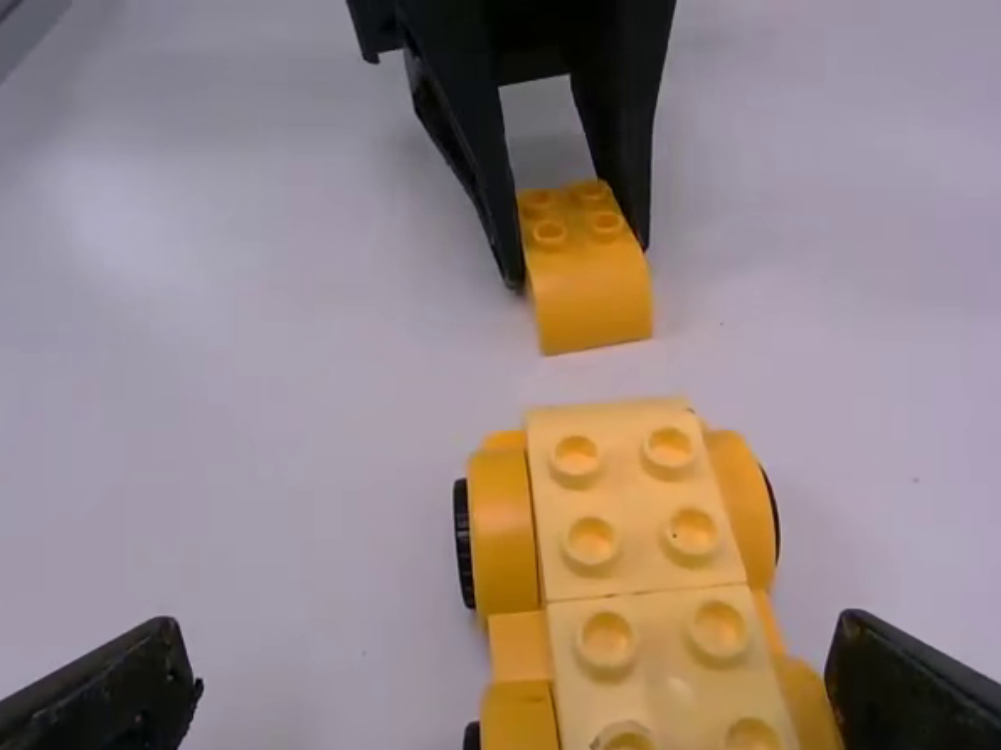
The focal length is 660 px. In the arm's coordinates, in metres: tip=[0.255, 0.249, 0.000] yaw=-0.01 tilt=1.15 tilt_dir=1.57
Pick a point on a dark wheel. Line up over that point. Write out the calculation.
Dark wheel: pixel (463, 554)
Spot straight below the gripper: (512, 681)
Gap right in the image: about -0.009 m
Gap up in the image: about 0.024 m
Image right, in the arm's axes = (cos(yaw), sin(yaw)) = (cos(-0.01), sin(-0.01)) = (1.000, -0.010)
Image up, in the arm's axes = (-sin(yaw), cos(yaw)) = (0.010, 1.000)
Move = gap right * image right + gap up * image up = -0.009 * (1.000, -0.010) + 0.024 * (0.010, 1.000) = (-0.009, 0.024) m
Target = tip + move = (0.255, 0.249) + (-0.009, 0.024) = (0.246, 0.273) m
Length of the move = sqrt((-0.009)^2 + 0.024^2) = 0.026 m
Lined up to begin with (within 0.02 m)? 0.026 >= 0.02, so no
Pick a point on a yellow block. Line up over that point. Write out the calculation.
Yellow block: pixel (587, 268)
Spot straight below the gripper: (512, 681)
Gap right in the image: about 0.022 m
Gap up in the image: about 0.111 m
Image right, in the arm's axes = (cos(yaw), sin(yaw)) = (cos(-0.01), sin(-0.01)) = (1.000, -0.010)
Image up, in the arm's axes = (-sin(yaw), cos(yaw)) = (0.010, 1.000)
Move = gap right * image right + gap up * image up = 0.022 * (1.000, -0.010) + 0.111 * (0.010, 1.000) = (0.023, 0.111) m
Target = tip + move = (0.255, 0.249) + (0.023, 0.111) = (0.278, 0.360) m
Length of the move = sqrt(0.023^2 + 0.111^2) = 0.113 m
Lined up to begin with (within 0.02 m)? 0.113 >= 0.02, so no
